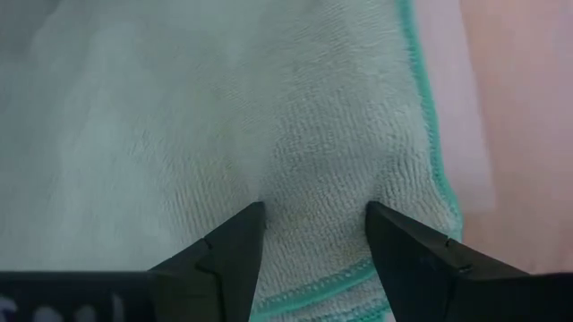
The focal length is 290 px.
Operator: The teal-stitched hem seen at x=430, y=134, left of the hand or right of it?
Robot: Right.
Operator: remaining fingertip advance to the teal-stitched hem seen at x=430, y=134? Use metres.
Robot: 0.010 m.
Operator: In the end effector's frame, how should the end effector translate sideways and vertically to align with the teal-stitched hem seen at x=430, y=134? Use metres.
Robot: Right: 0.043 m / up: 0.028 m.
